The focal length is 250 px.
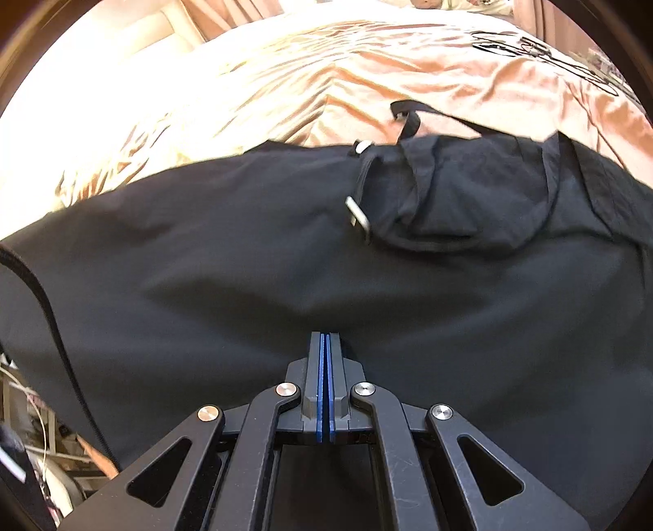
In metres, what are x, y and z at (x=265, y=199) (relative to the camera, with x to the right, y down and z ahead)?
(-0.036, -0.051, 0.158)

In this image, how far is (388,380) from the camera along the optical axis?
12.2 centimetres

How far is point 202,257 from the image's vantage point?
14.9cm

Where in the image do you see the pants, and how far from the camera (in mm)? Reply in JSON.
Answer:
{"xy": [253, 277], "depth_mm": 140}

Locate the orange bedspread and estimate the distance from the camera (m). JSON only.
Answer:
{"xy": [327, 73], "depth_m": 0.256}

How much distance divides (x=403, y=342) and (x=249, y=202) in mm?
125

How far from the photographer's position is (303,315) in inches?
5.50

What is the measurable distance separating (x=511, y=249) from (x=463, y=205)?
40 millimetres

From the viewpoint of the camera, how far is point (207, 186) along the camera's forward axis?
16.7cm

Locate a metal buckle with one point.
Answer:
(358, 214)

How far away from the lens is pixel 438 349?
0.124m

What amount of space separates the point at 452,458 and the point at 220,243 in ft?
0.514

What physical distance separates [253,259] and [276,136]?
0.155 meters

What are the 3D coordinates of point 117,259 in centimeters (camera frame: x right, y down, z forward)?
(-16.5, -1.7, 16.0)

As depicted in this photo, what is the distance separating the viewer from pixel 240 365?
0.131 m

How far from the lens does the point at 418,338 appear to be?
12.9 cm

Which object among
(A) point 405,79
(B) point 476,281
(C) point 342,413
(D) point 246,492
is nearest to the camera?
(D) point 246,492

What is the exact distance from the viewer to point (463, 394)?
109 millimetres

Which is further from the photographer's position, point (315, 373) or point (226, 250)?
point (226, 250)

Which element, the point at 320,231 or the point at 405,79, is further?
the point at 405,79
